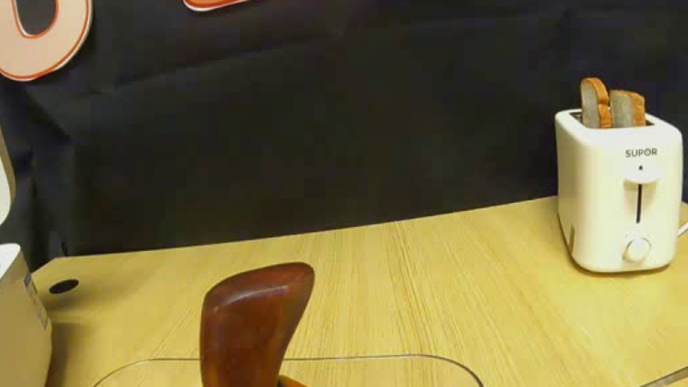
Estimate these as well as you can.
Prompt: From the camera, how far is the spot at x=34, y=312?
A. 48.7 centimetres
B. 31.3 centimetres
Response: B

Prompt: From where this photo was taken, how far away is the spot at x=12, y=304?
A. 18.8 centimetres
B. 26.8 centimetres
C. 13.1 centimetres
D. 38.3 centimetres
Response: B

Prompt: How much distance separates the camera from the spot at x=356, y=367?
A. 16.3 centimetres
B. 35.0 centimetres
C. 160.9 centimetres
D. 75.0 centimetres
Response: B

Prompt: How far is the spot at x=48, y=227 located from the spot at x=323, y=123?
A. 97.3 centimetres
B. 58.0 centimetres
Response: B

